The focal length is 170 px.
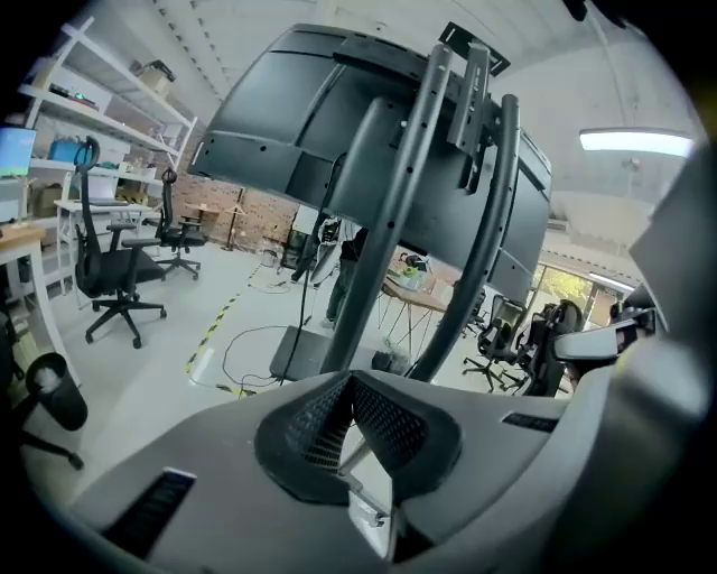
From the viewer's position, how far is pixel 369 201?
318 mm

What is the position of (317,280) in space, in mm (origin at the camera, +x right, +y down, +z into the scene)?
(-363, -27, 1570)

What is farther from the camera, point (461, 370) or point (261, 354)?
point (461, 370)

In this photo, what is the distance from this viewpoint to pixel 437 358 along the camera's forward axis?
330 millimetres

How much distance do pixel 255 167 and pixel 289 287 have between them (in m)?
2.395

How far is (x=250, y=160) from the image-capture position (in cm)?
28.1

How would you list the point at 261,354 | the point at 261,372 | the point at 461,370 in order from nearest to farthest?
the point at 261,372
the point at 261,354
the point at 461,370

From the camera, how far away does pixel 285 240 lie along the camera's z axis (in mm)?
3303

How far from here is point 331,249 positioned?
151.4 cm

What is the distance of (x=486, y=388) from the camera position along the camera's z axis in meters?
1.620

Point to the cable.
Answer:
(226, 351)

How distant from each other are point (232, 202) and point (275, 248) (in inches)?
53.87

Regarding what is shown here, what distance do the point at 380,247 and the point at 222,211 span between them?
415.3 centimetres

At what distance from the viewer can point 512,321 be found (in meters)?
1.473

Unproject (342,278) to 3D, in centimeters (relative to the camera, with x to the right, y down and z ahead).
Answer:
(-14.2, -5.2, 172.0)

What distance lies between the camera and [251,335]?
1253mm

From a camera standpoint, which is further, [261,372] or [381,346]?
[381,346]

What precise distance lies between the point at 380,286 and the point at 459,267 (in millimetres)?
241
